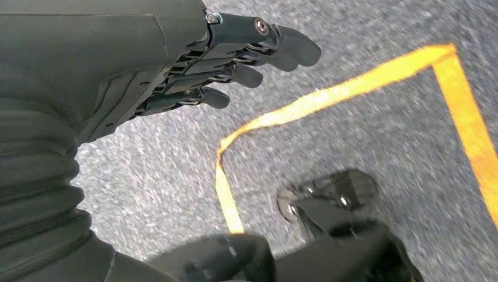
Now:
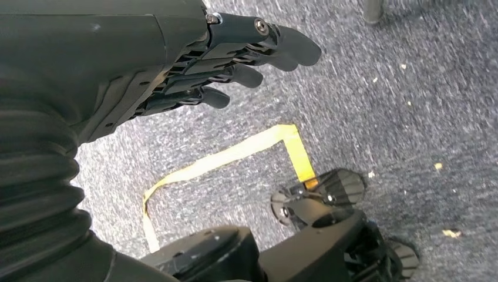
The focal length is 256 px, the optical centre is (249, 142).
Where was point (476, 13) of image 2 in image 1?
out of view
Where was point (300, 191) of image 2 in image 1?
[310, 189]
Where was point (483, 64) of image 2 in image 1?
out of view
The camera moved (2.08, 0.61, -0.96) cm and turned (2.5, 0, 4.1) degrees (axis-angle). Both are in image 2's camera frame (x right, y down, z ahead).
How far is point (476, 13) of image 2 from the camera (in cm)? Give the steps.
In image 1: out of view, so can't triangulate
Depth: about 41.4 cm
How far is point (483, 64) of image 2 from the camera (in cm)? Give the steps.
In image 1: out of view, so can't triangulate
Depth: about 41.5 cm
